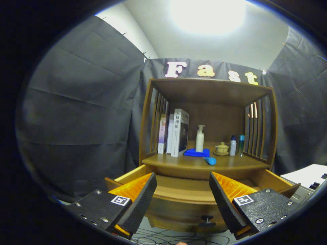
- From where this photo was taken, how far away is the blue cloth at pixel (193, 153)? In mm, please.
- 548 mm
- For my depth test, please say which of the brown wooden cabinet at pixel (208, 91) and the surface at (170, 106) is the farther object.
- the surface at (170, 106)
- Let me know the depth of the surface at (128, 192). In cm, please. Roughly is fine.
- 9 cm
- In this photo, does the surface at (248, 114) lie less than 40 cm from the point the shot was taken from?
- no
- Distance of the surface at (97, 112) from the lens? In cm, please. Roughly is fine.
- 84 cm
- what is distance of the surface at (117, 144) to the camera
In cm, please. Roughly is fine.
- 97 cm
